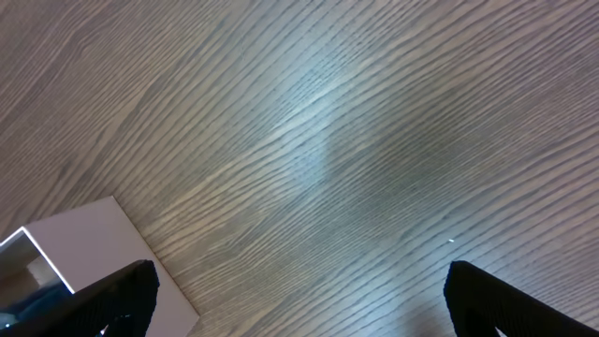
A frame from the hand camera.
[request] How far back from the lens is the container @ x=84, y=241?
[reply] Along the camera's viewing axis, the container @ x=84, y=241 is 30.6 cm out.
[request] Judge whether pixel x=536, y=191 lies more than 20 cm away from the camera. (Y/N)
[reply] Y
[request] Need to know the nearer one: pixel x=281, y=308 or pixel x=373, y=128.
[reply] When pixel x=281, y=308 and pixel x=373, y=128 are compared by distance to the camera, the closer is pixel x=373, y=128.
